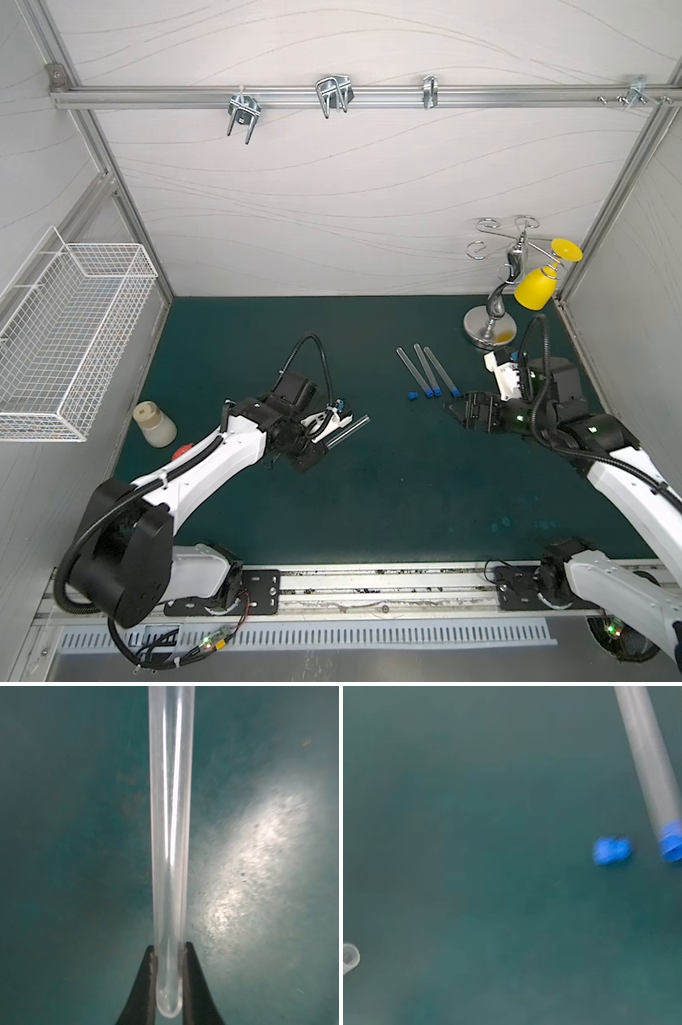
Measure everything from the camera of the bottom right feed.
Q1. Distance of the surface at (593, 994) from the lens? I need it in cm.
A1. Roughly 27.7 cm.

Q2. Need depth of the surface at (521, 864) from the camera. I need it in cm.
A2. Roughly 34.2 cm.

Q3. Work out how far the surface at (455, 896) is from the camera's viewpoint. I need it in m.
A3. Roughly 0.363 m.

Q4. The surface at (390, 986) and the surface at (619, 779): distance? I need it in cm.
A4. Roughly 24.7 cm.

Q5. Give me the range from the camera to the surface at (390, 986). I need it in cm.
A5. Roughly 36.2 cm.

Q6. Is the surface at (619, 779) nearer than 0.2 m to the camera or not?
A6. No.

